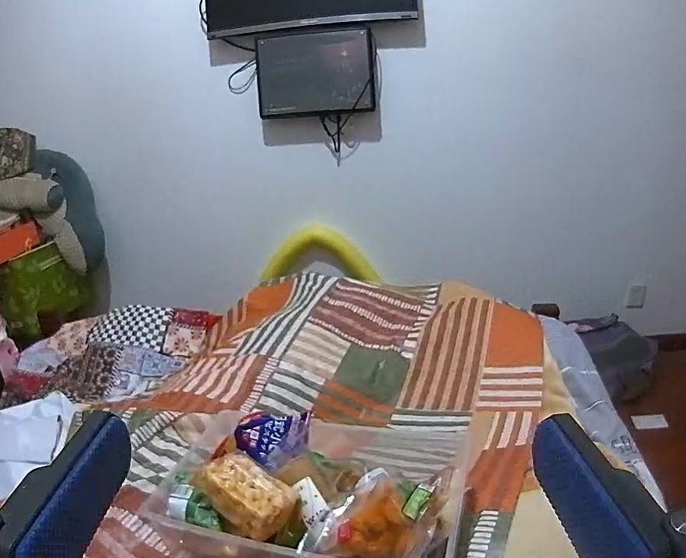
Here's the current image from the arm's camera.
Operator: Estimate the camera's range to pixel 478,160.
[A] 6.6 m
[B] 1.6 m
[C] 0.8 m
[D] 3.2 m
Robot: [B] 1.6 m
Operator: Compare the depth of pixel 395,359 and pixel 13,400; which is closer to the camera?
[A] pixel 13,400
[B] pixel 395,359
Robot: [B] pixel 395,359
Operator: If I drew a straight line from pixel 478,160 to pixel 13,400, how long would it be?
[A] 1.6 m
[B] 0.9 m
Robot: [A] 1.6 m
